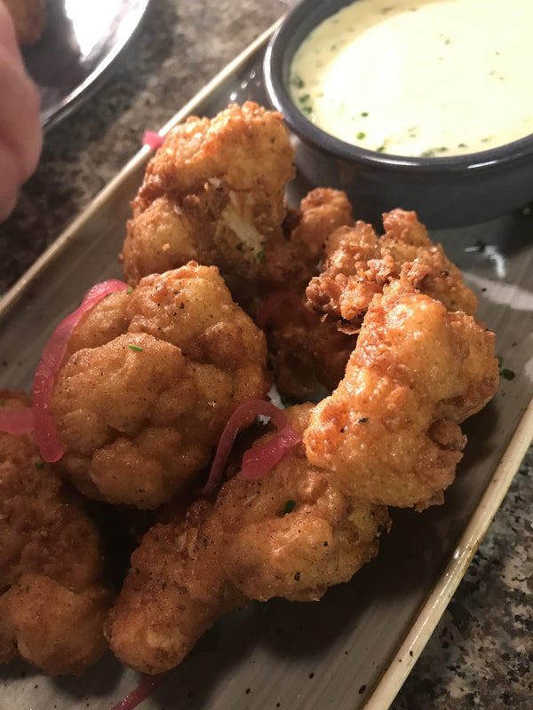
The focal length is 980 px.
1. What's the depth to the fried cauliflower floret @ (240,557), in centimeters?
around 19.2 centimeters
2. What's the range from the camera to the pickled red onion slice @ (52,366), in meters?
around 0.212 meters
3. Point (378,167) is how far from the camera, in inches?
around 9.5 inches
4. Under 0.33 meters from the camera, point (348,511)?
yep
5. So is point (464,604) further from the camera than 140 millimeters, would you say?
yep
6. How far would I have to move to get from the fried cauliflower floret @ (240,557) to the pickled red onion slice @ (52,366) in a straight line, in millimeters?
around 59 millimeters
